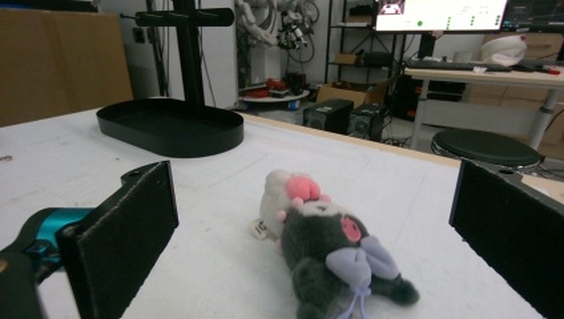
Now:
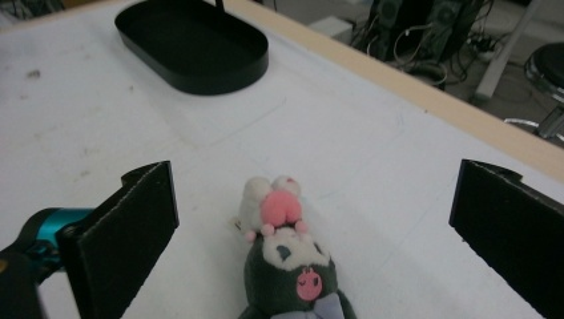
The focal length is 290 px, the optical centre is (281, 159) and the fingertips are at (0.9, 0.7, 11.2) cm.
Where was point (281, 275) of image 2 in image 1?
[326, 220]
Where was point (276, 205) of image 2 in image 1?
[300, 182]
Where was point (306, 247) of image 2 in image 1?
[336, 206]
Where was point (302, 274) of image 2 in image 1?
[342, 219]
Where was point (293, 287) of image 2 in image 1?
[339, 227]
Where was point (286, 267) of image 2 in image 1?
[328, 214]
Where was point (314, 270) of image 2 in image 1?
[350, 219]
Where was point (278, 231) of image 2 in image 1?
[307, 203]
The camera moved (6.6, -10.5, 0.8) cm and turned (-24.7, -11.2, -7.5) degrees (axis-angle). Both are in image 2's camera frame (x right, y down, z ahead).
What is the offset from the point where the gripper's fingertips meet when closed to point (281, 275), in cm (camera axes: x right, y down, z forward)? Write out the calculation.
Match in image 1: (326, 220)
Lens distortion: small
Corrected for the turn = (326, 220) rotated by (24.7, 11.2, 7.5) degrees = (387, 102)
Parallax in y = 102 - 275 = -173 px
Pixels from centre = 102 - 159 = -57 px
Depth = (focal length × move down - pixels from centre × move ahead) / parallax = (290 × (-10.5) - (-57) × 0.8) / (-173) = (-3045 - (-45.6)) / (-173) = -2999.4 / (-173) = 17.3 cm
Right of the camera = (x - centre x) × depth / focal length = (281 - 281) × 17.3 / 290 = 0.0 cm
Down from the camera = (y - centre y) × depth / focal length = (275 - 159) × 17.3 / 290 = 6.9 cm
Offset = (right, down, depth) - fingertips = (0.0, 6.9, 17.3) - (0.9, 0.7, 11.2) = (-0.9, 6.2, 6.1) cm
Is that point where the fingertips would close? no
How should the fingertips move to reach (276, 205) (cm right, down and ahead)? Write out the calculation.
Match in image 1: (300, 182)
Lens distortion: small
Corrected for the turn = (300, 182) rotated by (24.7, 11.2, 7.5) degrees = (367, 58)
Parallax in y = 58 - 205 = -147 px
Pixels from centre = 58 - 159 = -101 px
Depth = (focal length × move down - pixels from centre × move ahead) / parallax = (290 × (-10.5) - (-101) × 0.8) / (-147) = (-3045 - (-80.8)) / (-147) = -2964.2 / (-147) = 20.2 cm
Right of the camera = (x - centre x) × depth / focal length = (276 - 281) × 20.2 / 290 = -0.3 cm
Down from the camera = (y - centre y) × depth / focal length = (205 - 159) × 20.2 / 290 = 3.2 cm
Offset = (right, down, depth) - fingertips = (-0.3, 3.2, 20.2) - (0.9, 0.7, 11.2) = (-1.2, 2.5, 9.0) cm
Is that point where the fingertips would close? no
